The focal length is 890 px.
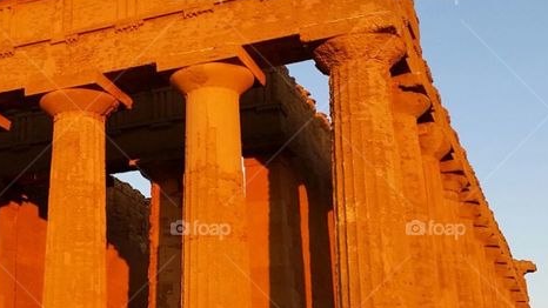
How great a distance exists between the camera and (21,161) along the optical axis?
23.5 meters

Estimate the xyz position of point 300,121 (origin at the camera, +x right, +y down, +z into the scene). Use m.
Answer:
(0.64, -0.80, 22.53)

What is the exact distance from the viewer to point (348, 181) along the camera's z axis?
14630 mm

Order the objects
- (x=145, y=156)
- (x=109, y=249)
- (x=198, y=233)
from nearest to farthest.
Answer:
(x=198, y=233)
(x=145, y=156)
(x=109, y=249)

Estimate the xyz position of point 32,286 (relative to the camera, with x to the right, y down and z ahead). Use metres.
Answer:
(-6.60, 3.62, 23.85)

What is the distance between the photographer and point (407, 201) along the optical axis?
16.2 meters

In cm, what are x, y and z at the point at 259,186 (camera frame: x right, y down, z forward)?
(-35, 77, 2139)

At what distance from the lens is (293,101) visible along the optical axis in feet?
73.3

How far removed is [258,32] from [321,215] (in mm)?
7850

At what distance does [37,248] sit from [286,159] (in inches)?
308

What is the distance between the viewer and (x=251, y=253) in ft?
68.0

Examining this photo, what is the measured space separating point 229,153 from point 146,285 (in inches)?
470

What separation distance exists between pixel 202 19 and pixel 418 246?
558 centimetres

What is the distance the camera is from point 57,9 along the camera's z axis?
58.3 ft

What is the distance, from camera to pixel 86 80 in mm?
16844

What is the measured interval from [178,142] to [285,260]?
4.01 m

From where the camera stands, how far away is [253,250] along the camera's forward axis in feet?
68.0

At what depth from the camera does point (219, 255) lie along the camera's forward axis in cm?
1480

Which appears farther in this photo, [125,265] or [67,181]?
[125,265]

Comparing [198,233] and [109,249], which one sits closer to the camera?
[198,233]

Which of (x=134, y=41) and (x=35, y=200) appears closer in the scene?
(x=134, y=41)

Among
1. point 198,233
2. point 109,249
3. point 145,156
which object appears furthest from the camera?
point 109,249

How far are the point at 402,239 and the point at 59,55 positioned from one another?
302 inches
